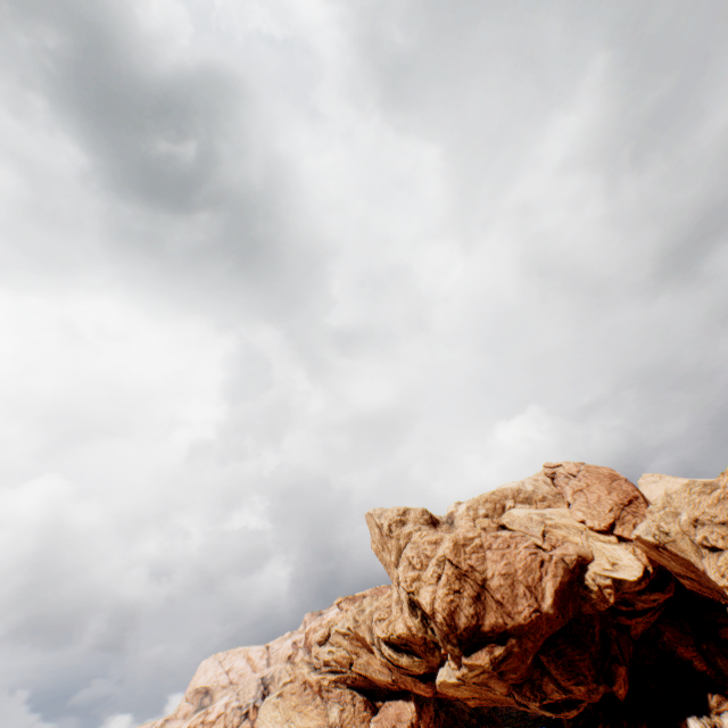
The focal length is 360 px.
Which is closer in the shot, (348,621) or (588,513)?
(588,513)

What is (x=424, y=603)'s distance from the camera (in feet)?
160

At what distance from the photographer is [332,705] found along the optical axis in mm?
74438

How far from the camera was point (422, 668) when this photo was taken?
64125mm

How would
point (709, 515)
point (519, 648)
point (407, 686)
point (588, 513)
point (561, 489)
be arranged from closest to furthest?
1. point (709, 515)
2. point (519, 648)
3. point (588, 513)
4. point (561, 489)
5. point (407, 686)

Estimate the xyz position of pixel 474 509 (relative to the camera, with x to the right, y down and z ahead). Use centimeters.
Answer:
(1958, 2560, 6425)

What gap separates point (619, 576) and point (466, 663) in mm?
23403

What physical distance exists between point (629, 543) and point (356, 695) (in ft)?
201

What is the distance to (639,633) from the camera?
178ft

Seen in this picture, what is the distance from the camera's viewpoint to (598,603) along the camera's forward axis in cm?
4797

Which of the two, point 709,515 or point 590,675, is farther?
point 590,675

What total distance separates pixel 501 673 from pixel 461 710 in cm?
3993

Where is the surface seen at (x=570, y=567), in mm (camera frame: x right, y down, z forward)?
(27455, 27002, 48406)

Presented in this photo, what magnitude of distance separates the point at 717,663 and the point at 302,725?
74498 millimetres

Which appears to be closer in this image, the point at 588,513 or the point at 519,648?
the point at 519,648

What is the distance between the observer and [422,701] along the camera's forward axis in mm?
73312

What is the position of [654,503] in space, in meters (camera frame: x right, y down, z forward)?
(35.16, 16.86, 44.03)

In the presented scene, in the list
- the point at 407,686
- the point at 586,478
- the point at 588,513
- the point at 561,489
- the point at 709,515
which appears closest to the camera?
the point at 709,515

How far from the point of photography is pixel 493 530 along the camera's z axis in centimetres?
5922

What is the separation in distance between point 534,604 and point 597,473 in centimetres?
2694

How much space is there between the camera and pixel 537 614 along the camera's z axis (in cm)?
4481

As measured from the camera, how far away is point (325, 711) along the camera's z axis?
7525 cm

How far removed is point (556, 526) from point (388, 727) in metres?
48.6
